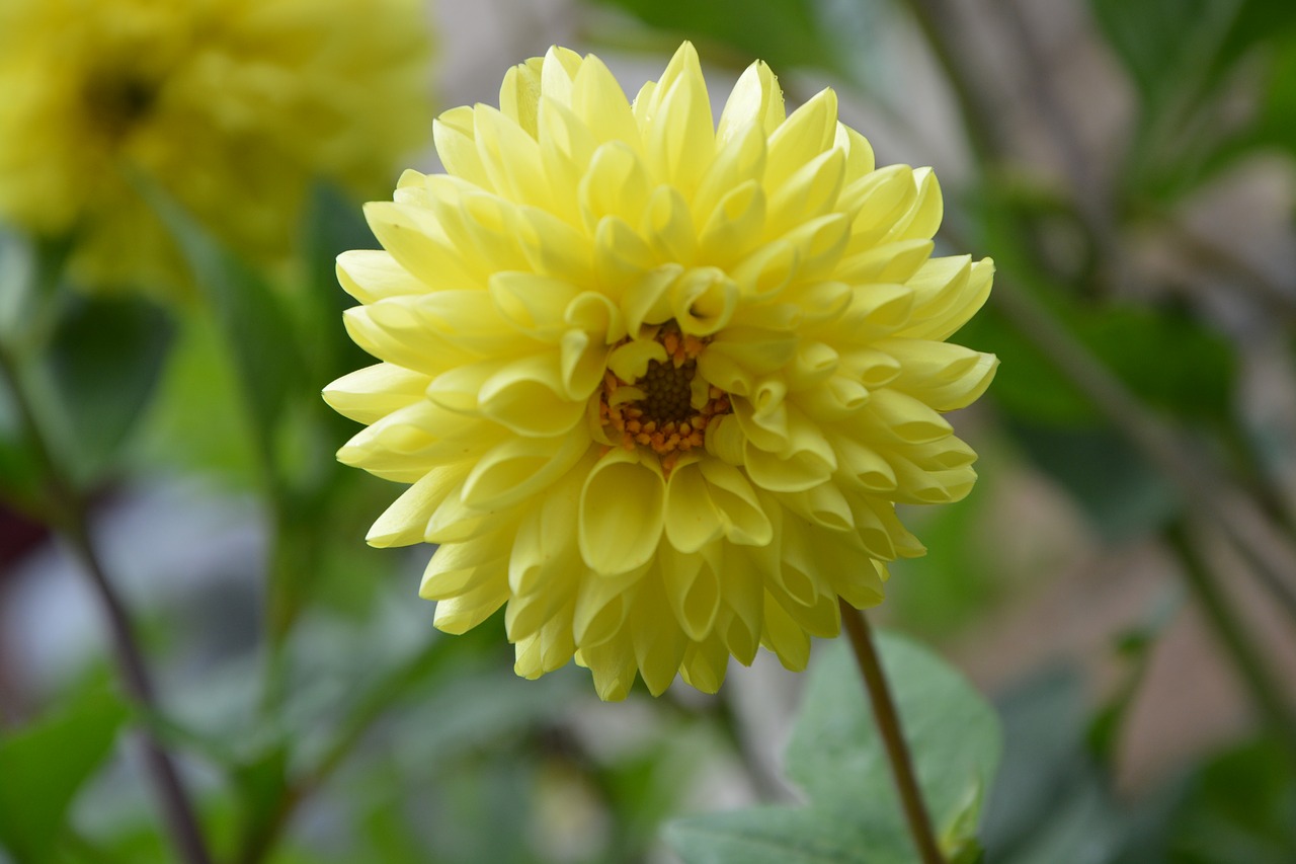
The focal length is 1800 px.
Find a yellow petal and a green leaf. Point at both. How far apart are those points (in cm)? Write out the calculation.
Yellow petal: at (521, 469), depth ~ 24.9 cm
Green leaf: at (243, 320), depth ~ 37.8 cm
Difference in the image plane ~ 7.3 cm
Depth difference = 37.8 - 24.9 = 12.9 cm
Straight-line distance = sqrt(difference in the image plane**2 + depth difference**2) = sqrt(7.3**2 + 12.9**2) = 14.8 cm
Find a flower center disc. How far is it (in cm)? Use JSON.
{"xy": [662, 401], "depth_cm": 26.2}
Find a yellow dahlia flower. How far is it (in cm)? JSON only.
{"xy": [657, 370], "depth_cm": 26.1}
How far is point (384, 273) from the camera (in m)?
0.257
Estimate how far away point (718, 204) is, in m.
0.242
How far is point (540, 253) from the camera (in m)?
0.239
